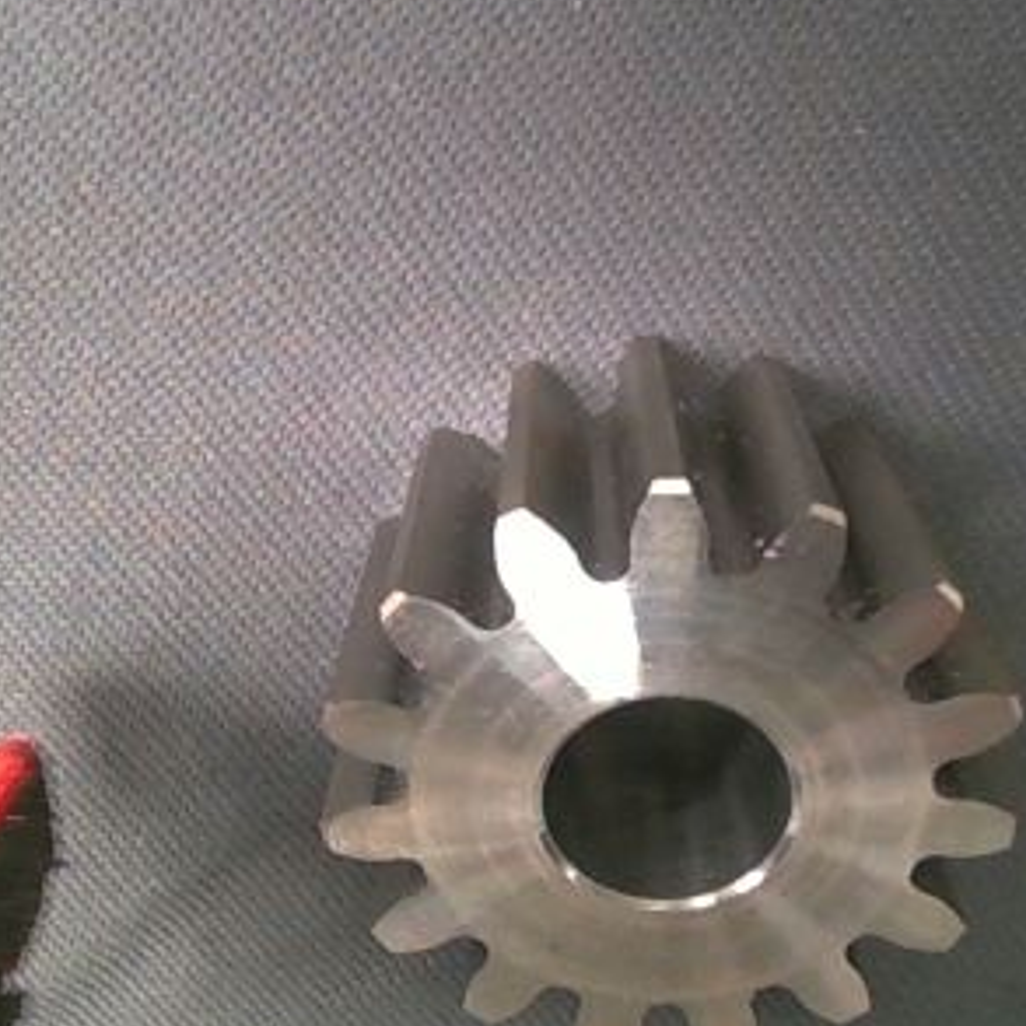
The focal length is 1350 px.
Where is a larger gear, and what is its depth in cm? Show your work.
Location: (541, 712)
Endpoints: (376, 860), (936, 561)
Size in pixels = sqrt((936 - 376)^2 + (860 - 561)^2) = 635 px
Real size ≈ 3.9 cm
Depth = focal length * real size / size in pixels = 1350 * 3.9 / 635 = 8.3 cm
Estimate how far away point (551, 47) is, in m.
0.090
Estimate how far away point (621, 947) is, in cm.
8.6
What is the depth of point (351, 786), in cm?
8.5
